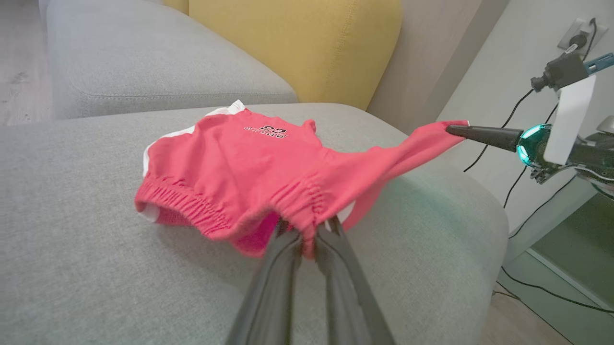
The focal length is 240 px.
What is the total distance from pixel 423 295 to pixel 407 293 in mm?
20

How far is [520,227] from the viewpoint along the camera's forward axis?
91.2 centimetres

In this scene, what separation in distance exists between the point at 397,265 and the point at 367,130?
0.336 m

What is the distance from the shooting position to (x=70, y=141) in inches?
9.72

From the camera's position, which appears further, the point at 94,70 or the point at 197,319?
the point at 94,70

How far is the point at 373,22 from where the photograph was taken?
2.199 feet

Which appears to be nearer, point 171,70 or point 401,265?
point 401,265

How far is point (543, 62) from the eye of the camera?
0.736 metres

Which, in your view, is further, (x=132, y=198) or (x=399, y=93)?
(x=399, y=93)

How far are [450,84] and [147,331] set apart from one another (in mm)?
1074

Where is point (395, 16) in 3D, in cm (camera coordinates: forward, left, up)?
(72.5, -27.9, 53.1)

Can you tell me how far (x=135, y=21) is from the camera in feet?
2.324

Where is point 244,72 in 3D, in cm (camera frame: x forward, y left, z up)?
(64.4, 17.3, 30.8)

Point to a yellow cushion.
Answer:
(307, 43)

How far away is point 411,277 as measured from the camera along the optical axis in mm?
247

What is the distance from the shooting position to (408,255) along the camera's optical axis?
26.7 cm

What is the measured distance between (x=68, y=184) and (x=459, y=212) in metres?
0.497

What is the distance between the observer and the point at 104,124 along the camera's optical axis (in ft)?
0.951
